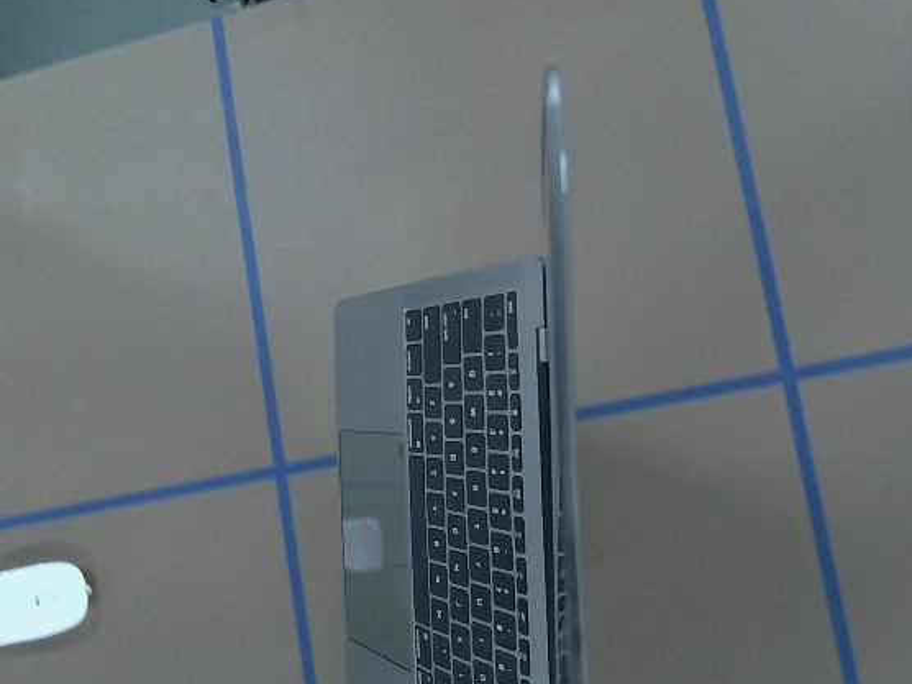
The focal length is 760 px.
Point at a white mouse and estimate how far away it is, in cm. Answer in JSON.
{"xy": [41, 594], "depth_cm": 56.6}
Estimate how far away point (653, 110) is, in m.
0.534
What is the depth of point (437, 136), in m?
0.558
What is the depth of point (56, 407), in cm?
58.0
